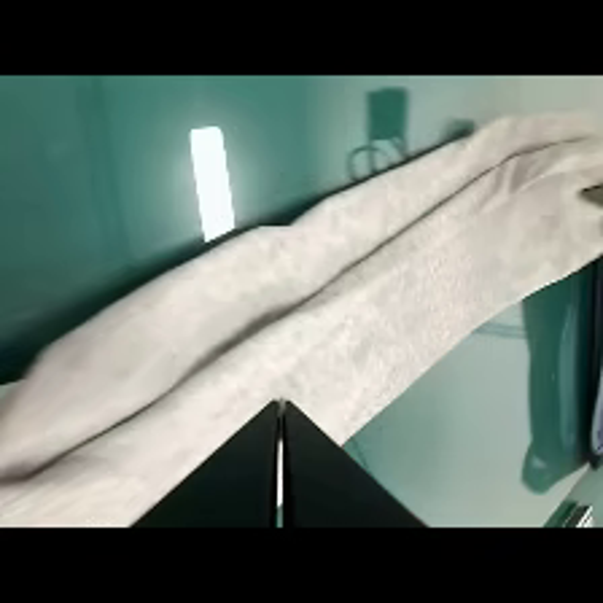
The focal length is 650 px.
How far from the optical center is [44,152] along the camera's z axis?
24.1 cm

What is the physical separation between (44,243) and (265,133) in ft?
0.41

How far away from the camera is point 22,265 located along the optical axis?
24.1cm

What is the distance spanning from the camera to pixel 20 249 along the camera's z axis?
0.787 feet

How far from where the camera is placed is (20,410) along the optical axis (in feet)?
0.80

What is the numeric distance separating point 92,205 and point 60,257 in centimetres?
2.4

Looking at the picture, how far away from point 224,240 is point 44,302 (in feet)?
0.30

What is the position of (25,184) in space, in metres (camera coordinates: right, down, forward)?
(-0.094, -0.047, 0.238)

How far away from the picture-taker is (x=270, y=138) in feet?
1.04

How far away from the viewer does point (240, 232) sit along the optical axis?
31.1 centimetres

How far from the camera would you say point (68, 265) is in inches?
9.99

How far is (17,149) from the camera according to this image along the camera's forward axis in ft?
0.77

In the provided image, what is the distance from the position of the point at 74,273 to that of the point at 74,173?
39 mm

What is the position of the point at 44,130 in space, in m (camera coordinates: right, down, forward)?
(-0.088, -0.068, 0.240)

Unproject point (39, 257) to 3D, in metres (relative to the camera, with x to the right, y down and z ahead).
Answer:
(-0.092, -0.021, 0.245)

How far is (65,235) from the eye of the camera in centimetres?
25.2
